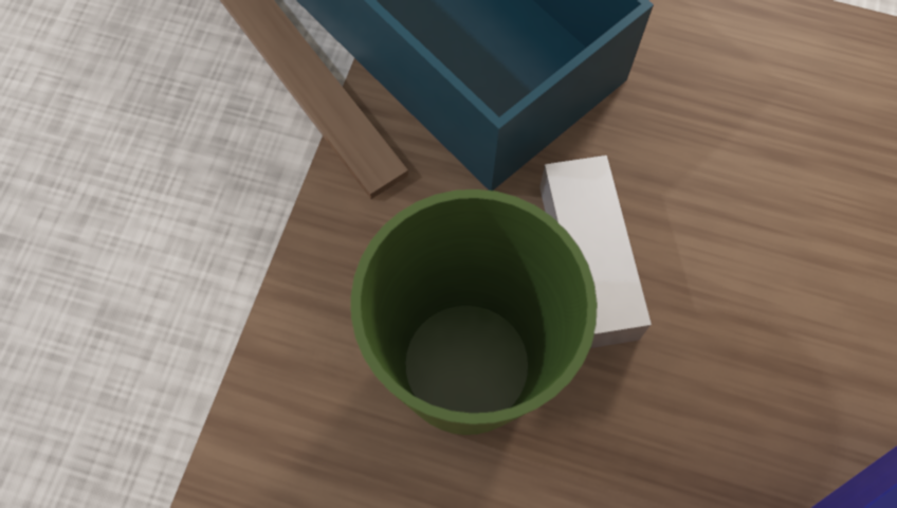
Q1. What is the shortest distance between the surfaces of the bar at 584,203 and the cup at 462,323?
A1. 14 millimetres

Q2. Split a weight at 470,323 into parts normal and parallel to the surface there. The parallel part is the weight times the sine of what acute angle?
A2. 0°

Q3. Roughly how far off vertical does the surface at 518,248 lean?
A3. 9°

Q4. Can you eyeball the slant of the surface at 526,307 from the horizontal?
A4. 81°

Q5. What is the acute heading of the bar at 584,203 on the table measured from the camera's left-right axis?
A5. 80°

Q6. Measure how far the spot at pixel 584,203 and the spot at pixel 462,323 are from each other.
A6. 65 millimetres

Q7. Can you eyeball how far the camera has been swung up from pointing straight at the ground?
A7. 22°

